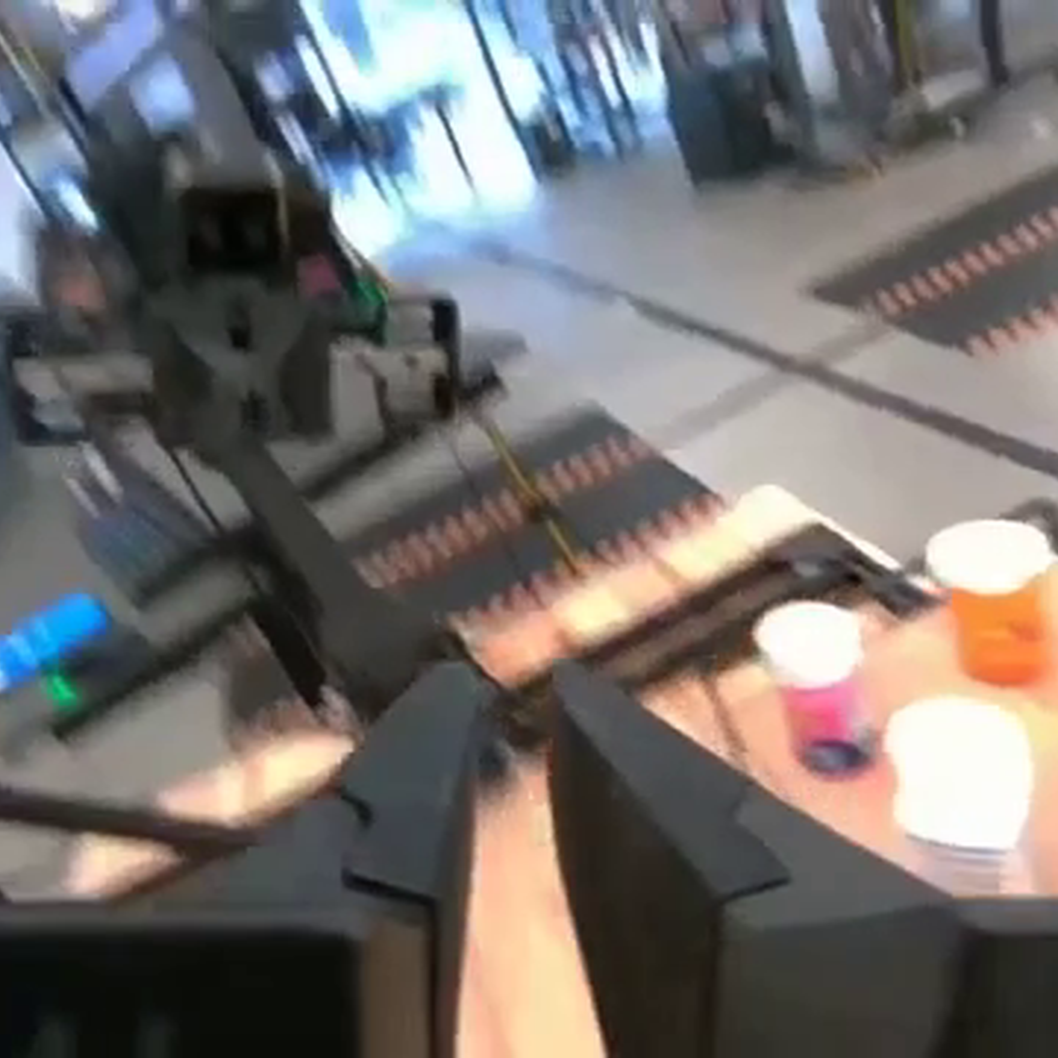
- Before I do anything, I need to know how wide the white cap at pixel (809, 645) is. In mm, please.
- about 44 mm
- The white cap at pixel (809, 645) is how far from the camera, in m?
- about 0.415 m
